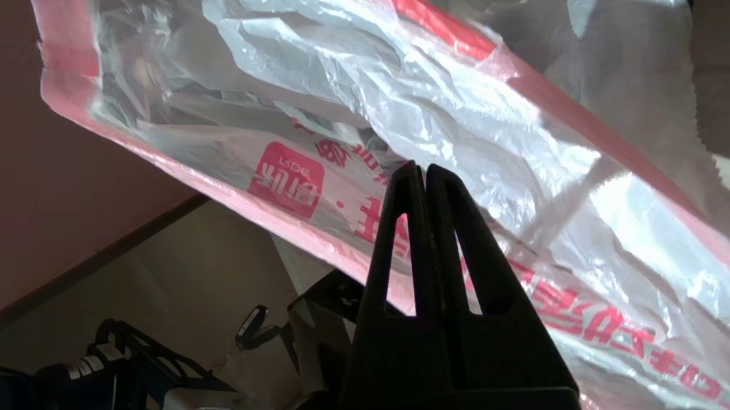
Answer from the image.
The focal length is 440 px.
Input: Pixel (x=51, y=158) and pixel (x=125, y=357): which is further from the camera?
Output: Pixel (x=51, y=158).
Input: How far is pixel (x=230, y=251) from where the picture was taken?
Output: Approx. 40.7 inches.
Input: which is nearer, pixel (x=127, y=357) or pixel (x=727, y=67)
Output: Pixel (x=727, y=67).
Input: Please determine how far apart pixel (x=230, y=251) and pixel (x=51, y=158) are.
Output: Approx. 15.8 inches.
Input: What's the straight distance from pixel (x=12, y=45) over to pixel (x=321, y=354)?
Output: Approx. 24.9 inches.
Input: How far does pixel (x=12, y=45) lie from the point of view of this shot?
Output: Approx. 26.1 inches.
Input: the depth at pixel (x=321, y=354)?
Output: Approx. 25.9 inches.
